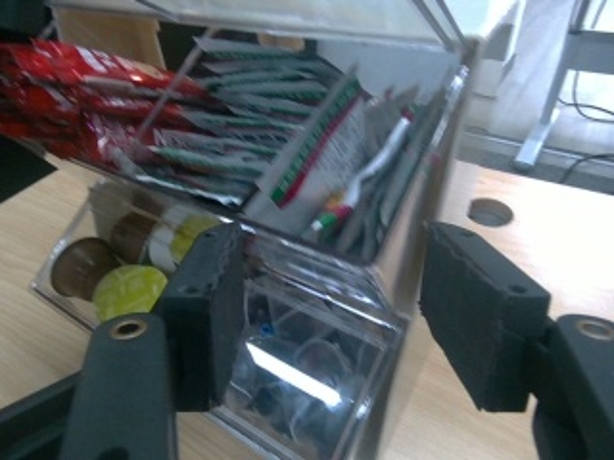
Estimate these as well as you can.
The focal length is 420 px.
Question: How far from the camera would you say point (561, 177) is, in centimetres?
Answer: About 159.1 cm from the camera.

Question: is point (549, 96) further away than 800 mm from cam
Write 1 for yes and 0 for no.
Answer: 1

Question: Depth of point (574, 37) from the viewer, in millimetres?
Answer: Estimated at 1577 mm.

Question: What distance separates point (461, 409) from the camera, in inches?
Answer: About 11.8 in.

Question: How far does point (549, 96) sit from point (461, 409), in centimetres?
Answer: Around 181.3 cm.

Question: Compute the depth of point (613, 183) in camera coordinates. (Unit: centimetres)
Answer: That's 154.9 cm.

